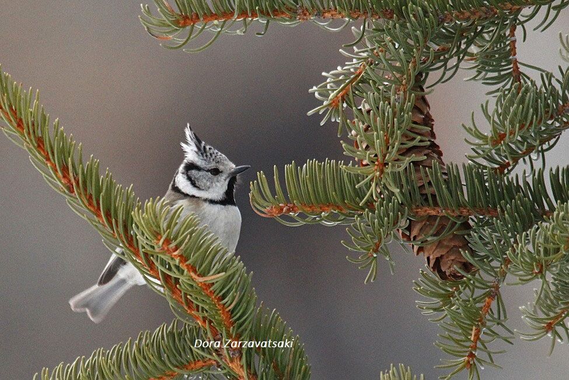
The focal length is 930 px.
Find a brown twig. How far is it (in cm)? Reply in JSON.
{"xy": [484, 314], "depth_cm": 50.1}
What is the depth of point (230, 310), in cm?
49.1
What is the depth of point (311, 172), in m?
0.523
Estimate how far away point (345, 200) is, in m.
0.523
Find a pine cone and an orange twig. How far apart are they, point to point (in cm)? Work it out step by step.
Pine cone: pixel (422, 228), depth ≈ 52.8 cm
Orange twig: pixel (346, 207), depth ≈ 52.6 cm
Gap in the image plane ≈ 4.5 cm
Depth gap = 52.8 - 52.6 = 0.2 cm
Straight-line distance = sqrt(gap in the image plane^2 + depth gap^2) = sqrt(4.5^2 + 0.2^2) = 4.5 cm
